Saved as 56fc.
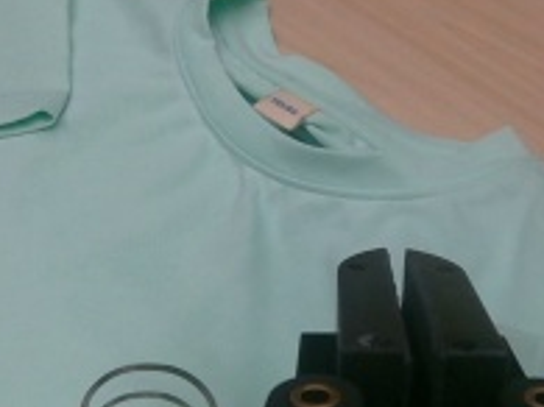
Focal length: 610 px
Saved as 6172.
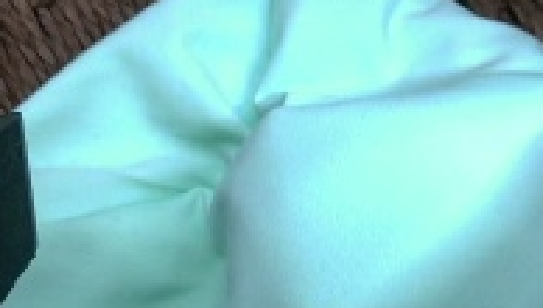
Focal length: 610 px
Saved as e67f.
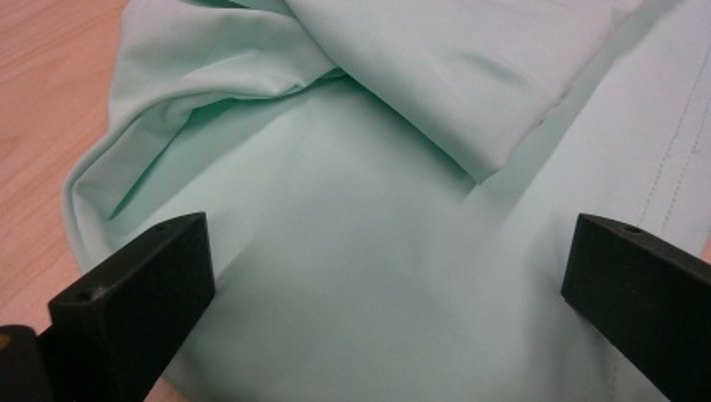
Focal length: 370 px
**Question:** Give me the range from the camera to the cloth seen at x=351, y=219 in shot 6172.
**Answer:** ~0.106 meters.

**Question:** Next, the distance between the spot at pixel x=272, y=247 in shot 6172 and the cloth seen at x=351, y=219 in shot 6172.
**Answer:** ~0.014 meters.

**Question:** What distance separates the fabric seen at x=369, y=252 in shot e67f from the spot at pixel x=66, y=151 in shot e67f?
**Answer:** ~0.104 meters.

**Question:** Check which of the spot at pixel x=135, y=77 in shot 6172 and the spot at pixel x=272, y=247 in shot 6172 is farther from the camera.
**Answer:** The spot at pixel x=135, y=77 in shot 6172.

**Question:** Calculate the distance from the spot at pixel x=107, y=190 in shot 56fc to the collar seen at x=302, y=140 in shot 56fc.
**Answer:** ~0.061 meters.

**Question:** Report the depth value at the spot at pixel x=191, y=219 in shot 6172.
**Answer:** ~0.131 meters.

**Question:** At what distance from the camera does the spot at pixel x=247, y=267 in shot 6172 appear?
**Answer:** ~0.108 meters.

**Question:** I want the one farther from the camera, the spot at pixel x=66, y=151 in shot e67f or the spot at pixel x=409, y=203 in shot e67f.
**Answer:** The spot at pixel x=66, y=151 in shot e67f.

